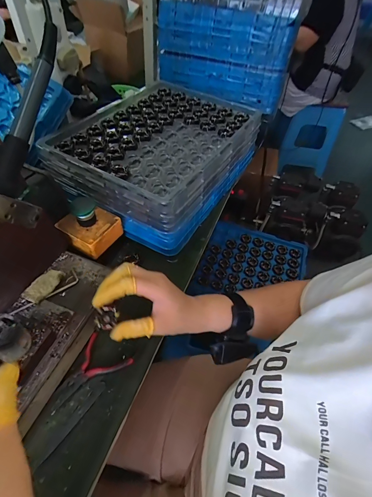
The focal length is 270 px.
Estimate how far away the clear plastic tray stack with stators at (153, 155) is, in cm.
52.9
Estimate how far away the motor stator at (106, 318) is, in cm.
30.8
